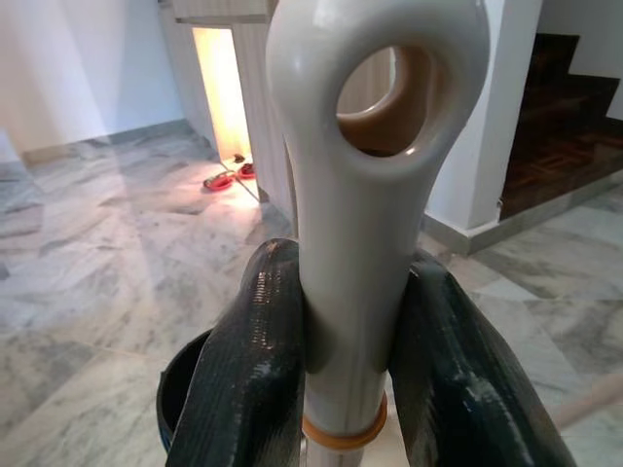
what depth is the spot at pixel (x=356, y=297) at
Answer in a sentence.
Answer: It's 6.9 cm away.
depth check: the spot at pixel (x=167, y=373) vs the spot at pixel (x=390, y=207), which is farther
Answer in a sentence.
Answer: The spot at pixel (x=167, y=373) sits farther back.
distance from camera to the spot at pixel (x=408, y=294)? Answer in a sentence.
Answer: The depth is 7.9 cm.
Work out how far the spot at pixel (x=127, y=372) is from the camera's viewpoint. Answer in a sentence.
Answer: It's about 104.3 cm away.
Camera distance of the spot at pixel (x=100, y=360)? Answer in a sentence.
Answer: That's 108.2 cm.
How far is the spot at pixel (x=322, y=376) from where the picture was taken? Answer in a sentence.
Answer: The spot at pixel (x=322, y=376) sits about 8.3 cm away.
